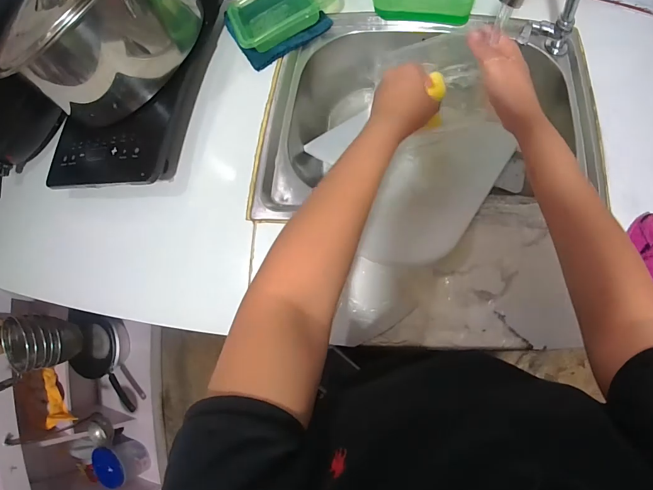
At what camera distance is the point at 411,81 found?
0.395m

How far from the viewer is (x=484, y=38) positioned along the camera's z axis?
0.329 meters

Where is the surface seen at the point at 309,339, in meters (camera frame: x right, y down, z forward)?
(-0.014, 0.069, 0.280)

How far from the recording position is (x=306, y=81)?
0.555 metres

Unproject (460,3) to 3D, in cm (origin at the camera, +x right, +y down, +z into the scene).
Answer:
(17.8, -36.6, 47.0)

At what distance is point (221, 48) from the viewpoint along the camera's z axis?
0.579 metres

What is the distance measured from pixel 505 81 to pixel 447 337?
28.4 centimetres

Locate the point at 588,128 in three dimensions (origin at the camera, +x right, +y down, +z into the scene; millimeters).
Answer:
(351, -166, 423)

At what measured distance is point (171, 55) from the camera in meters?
0.499

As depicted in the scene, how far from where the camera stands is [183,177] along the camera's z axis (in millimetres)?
535

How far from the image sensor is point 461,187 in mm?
456

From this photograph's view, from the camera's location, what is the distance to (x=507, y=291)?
16.06 inches

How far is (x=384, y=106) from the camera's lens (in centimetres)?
38.1
